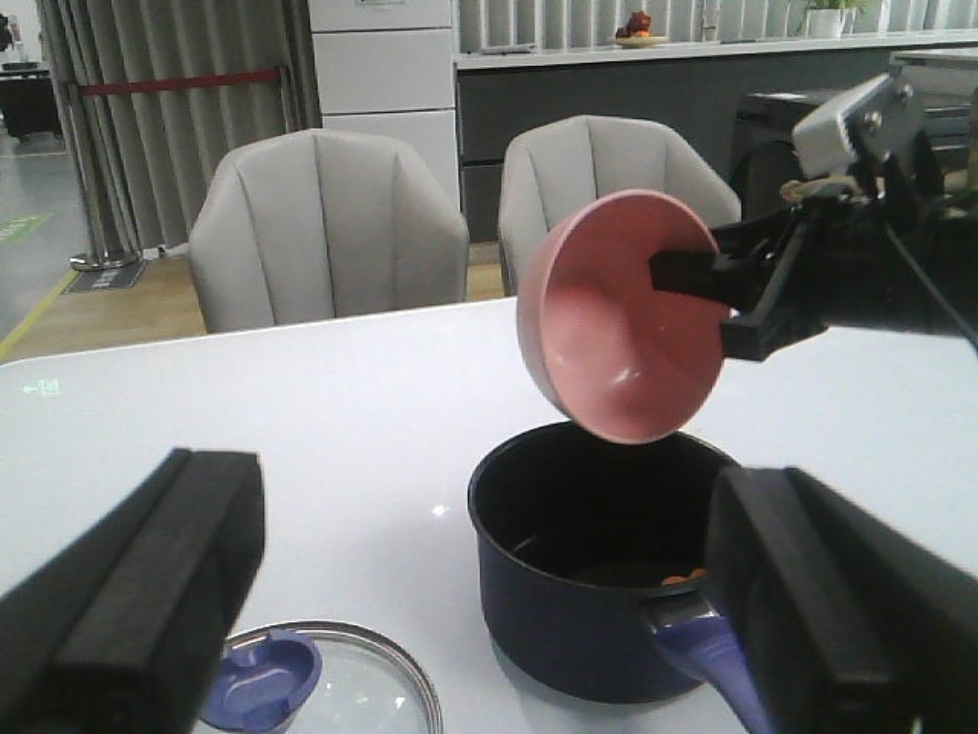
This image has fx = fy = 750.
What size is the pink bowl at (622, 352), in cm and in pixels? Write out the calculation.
True size: about 12.6 cm
Edge pixels: (600, 199), (645, 441)
Apparent size = sqrt((645 - 600)^2 + (441 - 199)^2) = 246 px
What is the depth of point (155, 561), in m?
0.088
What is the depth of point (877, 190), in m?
0.319
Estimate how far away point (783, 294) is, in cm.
34.1
